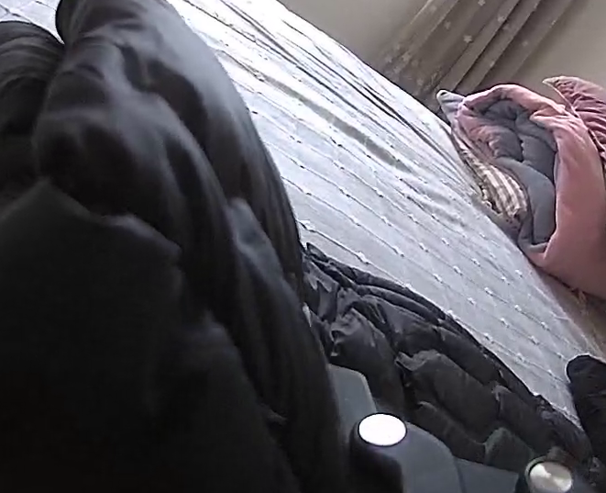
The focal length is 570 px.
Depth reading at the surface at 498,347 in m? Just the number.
0.671
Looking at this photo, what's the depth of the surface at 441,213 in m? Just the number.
0.924
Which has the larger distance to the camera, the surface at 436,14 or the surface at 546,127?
surface at 436,14
